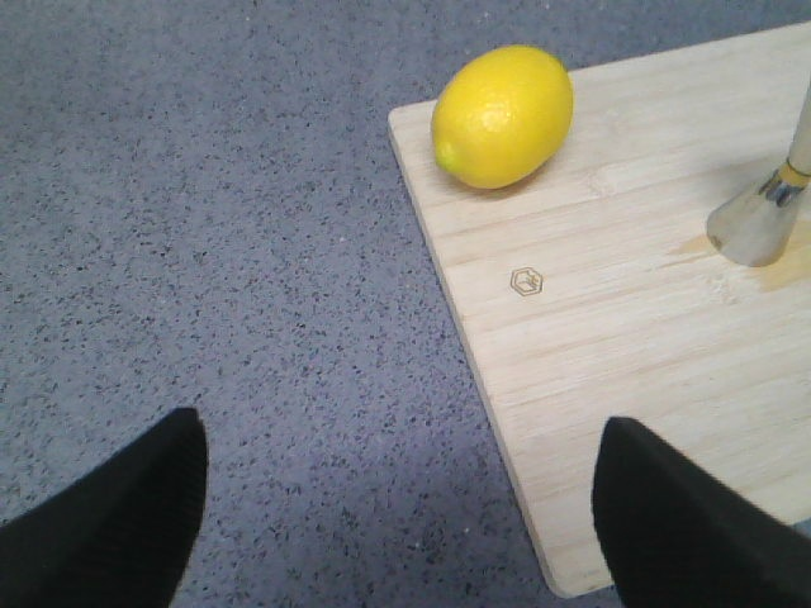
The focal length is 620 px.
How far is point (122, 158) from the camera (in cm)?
38.6
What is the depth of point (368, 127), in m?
0.400
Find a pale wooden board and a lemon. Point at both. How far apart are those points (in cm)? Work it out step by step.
Pale wooden board: at (646, 328), depth: about 30.8 cm
Lemon: at (502, 113), depth: about 30.5 cm
Difference in the image plane: about 12.7 cm
Depth difference = 30.8 - 30.5 = 0.3 cm
Distance = sqrt(difference in the image plane^2 + depth difference^2) = sqrt(12.7^2 + 0.3^2) = 12.7 cm
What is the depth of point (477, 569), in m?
0.271
